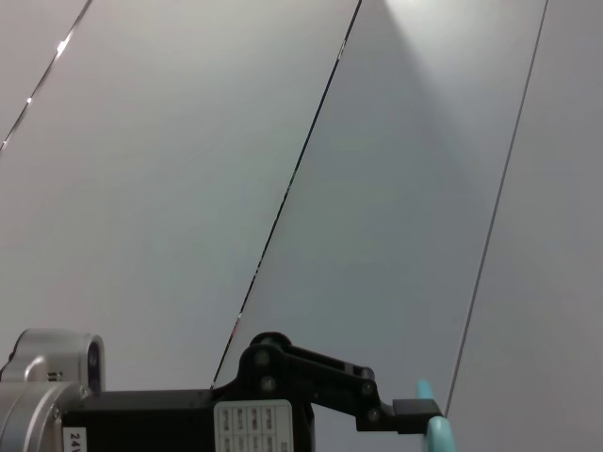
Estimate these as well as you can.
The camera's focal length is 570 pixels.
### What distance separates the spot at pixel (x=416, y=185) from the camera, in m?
The camera is 0.768 m from the spot at pixel (x=416, y=185).

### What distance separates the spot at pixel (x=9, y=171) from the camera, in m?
The camera is 0.698 m from the spot at pixel (x=9, y=171).

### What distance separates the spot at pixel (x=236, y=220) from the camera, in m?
The camera is 0.903 m from the spot at pixel (x=236, y=220).

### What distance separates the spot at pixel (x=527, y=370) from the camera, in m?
The camera is 0.548 m from the spot at pixel (x=527, y=370).

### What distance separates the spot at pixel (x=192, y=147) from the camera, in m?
The camera is 0.857 m from the spot at pixel (x=192, y=147).

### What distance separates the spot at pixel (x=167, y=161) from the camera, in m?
The camera is 0.830 m from the spot at pixel (x=167, y=161).

